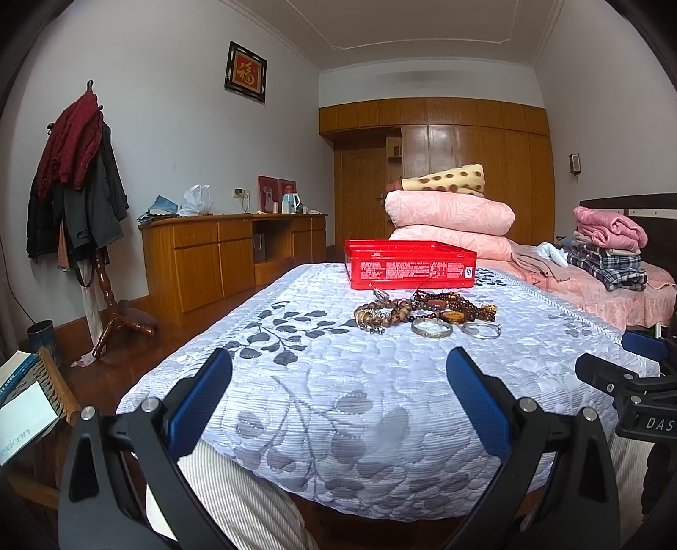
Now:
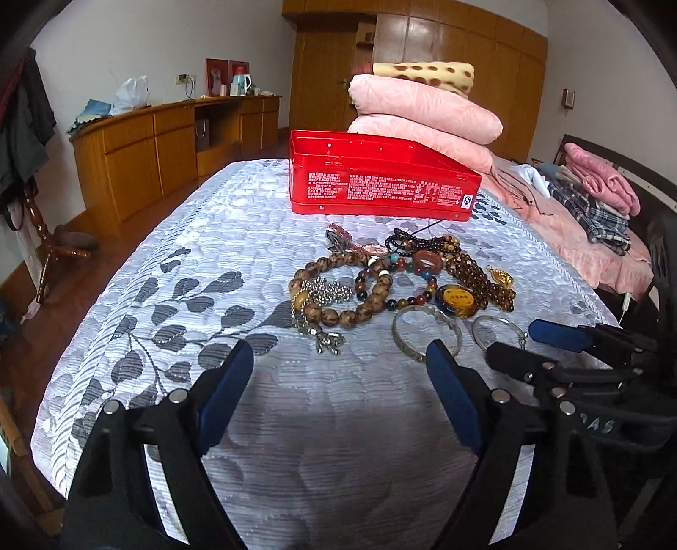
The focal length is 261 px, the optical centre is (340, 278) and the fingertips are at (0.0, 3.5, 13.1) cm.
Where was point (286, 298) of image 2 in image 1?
[352, 318]
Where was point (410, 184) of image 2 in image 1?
[426, 265]
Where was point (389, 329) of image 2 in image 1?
[410, 326]
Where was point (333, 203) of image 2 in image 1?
[377, 282]
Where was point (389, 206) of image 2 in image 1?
[414, 282]
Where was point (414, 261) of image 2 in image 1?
[427, 304]
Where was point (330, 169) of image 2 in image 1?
[374, 259]
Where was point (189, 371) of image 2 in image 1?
[300, 338]
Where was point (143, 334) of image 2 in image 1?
[268, 327]
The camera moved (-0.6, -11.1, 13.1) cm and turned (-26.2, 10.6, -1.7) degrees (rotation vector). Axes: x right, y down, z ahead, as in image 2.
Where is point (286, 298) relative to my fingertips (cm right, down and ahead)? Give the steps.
Same point in image 1: (352, 318)
Lens distortion: small
Without the rotation = (352, 318) rotated by (26.2, -10.6, 1.7) degrees = (303, 195)
Shift in y = 195 − 298 = -103 px
Pixels from centre = 195 − 278 = -83 px
Depth = (focal length × move down − pixels from centre × move ahead) ÷ shift = (261 × (-11.1) − (-83) × 13.1) ÷ (-103) = (-2897.1 − (-1087.3)) ÷ (-103) = -1809.8 ÷ (-103) = 17.6 cm
Right of the camera = (x − centre x) × depth ÷ focal length = (286 − 340) × 17.6 ÷ 261 = -3.6 cm
Down from the camera = (y − centre y) × depth ÷ focal length = (298 − 278) × 17.6 ÷ 261 = 1.3 cm
Offset = (right, down, depth) − fingertips = (-3.6, 1.3, 17.6) − (0.0, 3.5, 13.1) = (-3.6, -2.2, 4.5) cm
If I closed now, would that point be between the fingertips? no
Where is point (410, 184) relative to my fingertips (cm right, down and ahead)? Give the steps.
Same point in image 1: (426, 265)
Lens distortion: too large to triangulate
Depth by eye ≈ 28.0 cm
Right of the camera ≈ 8.1 cm
Down from the camera ≈ -10.9 cm
Offset = (right, down, depth) − fingertips = (8.1, -10.9, 28.0) − (0.0, 3.5, 13.1) = (8.1, -14.4, 14.9) cm
If I closed now, would that point be between the fingertips? no
